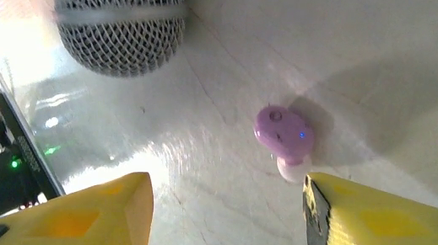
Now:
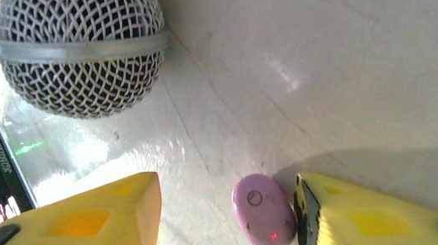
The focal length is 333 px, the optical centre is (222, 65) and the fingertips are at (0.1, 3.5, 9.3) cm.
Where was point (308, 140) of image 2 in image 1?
[304, 75]
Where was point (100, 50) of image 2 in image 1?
[139, 12]
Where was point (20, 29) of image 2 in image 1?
[79, 0]
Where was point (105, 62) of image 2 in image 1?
[142, 22]
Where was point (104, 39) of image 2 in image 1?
[141, 4]
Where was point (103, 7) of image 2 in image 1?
out of view
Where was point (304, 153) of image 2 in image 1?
[302, 87]
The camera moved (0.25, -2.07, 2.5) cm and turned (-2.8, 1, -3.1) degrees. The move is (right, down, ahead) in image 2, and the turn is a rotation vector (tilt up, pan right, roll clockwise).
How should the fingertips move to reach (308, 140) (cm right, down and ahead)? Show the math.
In image 1: (304, 75)
Lens distortion: small
With the camera's turn undone = (304, 75) rotated by (2.8, -1, 3.1) degrees = (298, 63)
Shift in y = 63 − 140 = -77 px
Pixels from centre = 63 − 65 = -2 px
Depth = (focal length × move down − pixels from centre × move ahead) ÷ shift = (333 × (-2.07) − (-2) × 2.5) ÷ (-77) = (-689.31 − (-5)) ÷ (-77) = -684.31 ÷ (-77) = 8.9 cm
Right of the camera = (x − centre x) × depth ÷ focal length = (308 − 222) × 8.9 ÷ 333 = 2.3 cm
Down from the camera = (y − centre y) × depth ÷ focal length = (140 − 65) × 8.9 ÷ 333 = 2.0 cm
Offset = (right, down, depth) − fingertips = (2.3, 2.0, 8.9) − (0.1, 3.5, 9.3) = (2.2, -1.5, -0.4) cm
Would closing now pinch that exact spot? maybe
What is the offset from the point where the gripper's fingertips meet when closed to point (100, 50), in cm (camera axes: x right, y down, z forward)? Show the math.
In image 1: (139, 12)
Lens distortion: small
With the camera's turn undone = (139, 12) rotated by (2.8, -1, 3.1) degrees = (135, -10)
Shift in y = -10 − 50 = -60 px
Pixels from centre = -10 − 65 = -75 px
Depth = (focal length × move down − pixels from centre × move ahead) ÷ shift = (333 × (-2.07) − (-75) × 2.5) ÷ (-60) = (-689.31 − (-187.5)) ÷ (-60) = -501.81 ÷ (-60) = 8.4 cm
Right of the camera = (x − centre x) × depth ÷ focal length = (100 − 222) × 8.4 ÷ 333 = -3.1 cm
Down from the camera = (y − centre y) × depth ÷ focal length = (50 − 65) × 8.4 ÷ 333 = -0.4 cm
Offset = (right, down, depth) − fingertips = (-3.1, -0.4, 8.4) − (0.1, 3.5, 9.3) = (-3.2, -3.9, -0.9) cm
Would closing now pinch that exact spot? no
